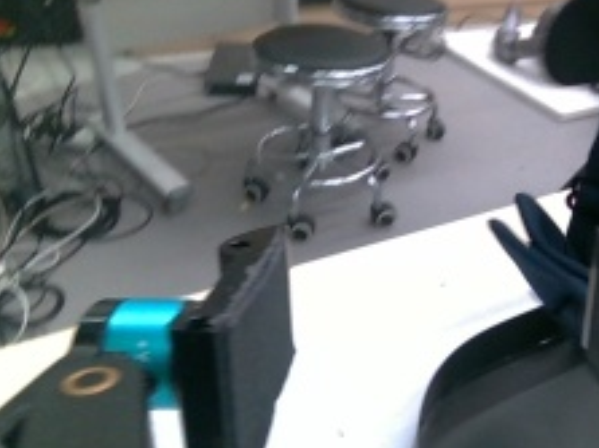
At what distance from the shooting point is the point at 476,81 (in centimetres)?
230.6

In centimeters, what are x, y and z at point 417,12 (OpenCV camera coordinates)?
(31.7, -56.6, 154.2)

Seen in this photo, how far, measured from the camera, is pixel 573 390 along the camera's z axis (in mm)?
272

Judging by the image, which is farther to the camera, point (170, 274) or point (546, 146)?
point (546, 146)

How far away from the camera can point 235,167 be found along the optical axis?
1.744 meters

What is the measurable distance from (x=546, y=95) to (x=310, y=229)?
124.3 cm

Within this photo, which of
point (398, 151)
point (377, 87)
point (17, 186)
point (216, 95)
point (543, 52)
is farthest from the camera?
point (216, 95)

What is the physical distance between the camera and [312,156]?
151.1cm

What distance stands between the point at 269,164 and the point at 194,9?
47.4cm

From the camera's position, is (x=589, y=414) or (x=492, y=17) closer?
(x=589, y=414)

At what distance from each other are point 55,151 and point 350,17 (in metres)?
0.925

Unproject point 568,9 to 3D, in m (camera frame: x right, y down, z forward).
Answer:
(0.065, -0.052, 0.135)

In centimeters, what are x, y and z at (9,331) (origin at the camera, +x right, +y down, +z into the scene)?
(-55.4, 21.0, 121.1)

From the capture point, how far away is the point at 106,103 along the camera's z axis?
5.577 feet

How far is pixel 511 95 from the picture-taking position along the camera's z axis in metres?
2.209

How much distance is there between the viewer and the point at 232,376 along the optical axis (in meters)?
0.083

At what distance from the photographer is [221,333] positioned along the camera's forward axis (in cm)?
8.1

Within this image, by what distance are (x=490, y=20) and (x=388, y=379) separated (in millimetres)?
2980

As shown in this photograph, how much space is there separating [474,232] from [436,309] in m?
0.086

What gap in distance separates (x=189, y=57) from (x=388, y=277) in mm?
2284

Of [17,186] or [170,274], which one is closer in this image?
[170,274]

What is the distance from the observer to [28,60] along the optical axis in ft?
7.771

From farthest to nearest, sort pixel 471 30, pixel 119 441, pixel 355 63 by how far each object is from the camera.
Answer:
pixel 471 30, pixel 355 63, pixel 119 441
